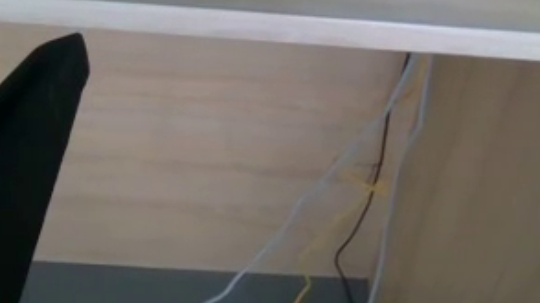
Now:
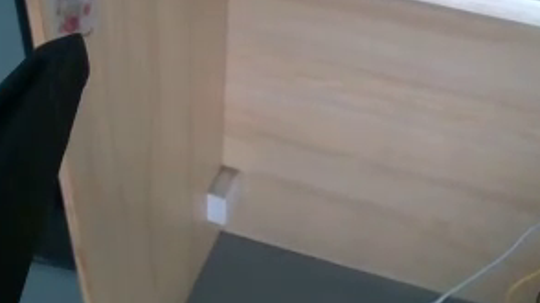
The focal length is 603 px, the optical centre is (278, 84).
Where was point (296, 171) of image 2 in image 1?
[75, 182]
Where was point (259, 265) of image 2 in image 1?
[62, 285]
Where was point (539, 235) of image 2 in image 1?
[324, 201]
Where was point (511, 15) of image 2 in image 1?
[26, 17]
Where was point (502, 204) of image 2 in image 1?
[283, 178]
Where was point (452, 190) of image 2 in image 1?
[233, 172]
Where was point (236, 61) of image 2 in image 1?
out of view
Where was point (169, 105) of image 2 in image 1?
out of view
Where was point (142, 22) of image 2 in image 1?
out of view
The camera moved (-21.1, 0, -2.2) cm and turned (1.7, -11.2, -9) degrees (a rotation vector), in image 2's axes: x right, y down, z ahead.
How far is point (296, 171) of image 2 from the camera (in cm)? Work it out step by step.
Same point in image 1: (75, 182)
Lens distortion: small
Without the rotation = (75, 182) rotated by (-1.7, 11.2, 9) degrees = (185, 173)
Parallax in x = 185 - 296 = -111 px
Pixels from centre = 185 - 278 = -93 px
Depth = (focal length * move right - pixels from centre * move ahead) / parallax = (603 * (-21.1) - (-93) * (-2.2)) / (-111) = (-12723.3 - 204.6) / (-111) = -12927.9 / (-111) = 116.5 cm
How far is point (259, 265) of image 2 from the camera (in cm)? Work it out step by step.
Same point in image 1: (62, 285)
Lens distortion: small
Without the rotation = (62, 285) rotated by (-1.7, 11.2, 9) degrees = (158, 268)
Parallax in x = 158 - 259 = -101 px
Pixels from centre = 158 - 278 = -120 px
Depth = (focal length * move right - pixels from centre * move ahead) / parallax = (603 * (-21.1) - (-120) * (-2.2)) / (-101) = (-12723.3 - 264) / (-101) = -12987.3 / (-101) = 128.6 cm
